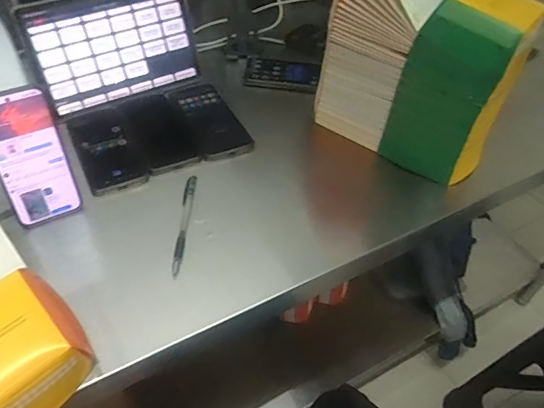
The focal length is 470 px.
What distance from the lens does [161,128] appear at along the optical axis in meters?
0.687

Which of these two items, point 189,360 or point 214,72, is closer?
point 214,72

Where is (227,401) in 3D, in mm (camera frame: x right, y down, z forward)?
(-110, 480, 1144)

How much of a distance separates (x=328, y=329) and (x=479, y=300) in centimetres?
59.3

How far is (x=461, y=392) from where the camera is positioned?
4.074 feet

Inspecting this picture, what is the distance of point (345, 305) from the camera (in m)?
1.244

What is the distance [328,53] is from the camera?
25.71 inches

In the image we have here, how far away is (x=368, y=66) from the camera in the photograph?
62.6cm

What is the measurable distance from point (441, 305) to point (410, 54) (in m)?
0.826

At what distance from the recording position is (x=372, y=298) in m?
1.260

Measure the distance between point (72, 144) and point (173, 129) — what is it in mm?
147

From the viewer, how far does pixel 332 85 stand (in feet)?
2.221

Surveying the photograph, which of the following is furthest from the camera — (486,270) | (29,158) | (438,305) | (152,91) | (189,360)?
(486,270)

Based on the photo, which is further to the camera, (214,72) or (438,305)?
(438,305)

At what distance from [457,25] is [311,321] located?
33.41 inches

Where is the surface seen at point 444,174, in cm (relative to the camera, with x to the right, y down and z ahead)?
(23.0, -4.0, 64.4)

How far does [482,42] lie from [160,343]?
22.95 inches

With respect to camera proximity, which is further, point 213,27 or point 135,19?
point 213,27

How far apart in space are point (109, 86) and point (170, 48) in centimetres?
11.7

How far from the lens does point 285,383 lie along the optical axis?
3.880 feet

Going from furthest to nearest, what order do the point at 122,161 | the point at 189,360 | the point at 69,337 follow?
1. the point at 189,360
2. the point at 122,161
3. the point at 69,337

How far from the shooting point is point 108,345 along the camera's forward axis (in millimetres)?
648

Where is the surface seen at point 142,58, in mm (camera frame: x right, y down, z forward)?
(-206, -231, 729)
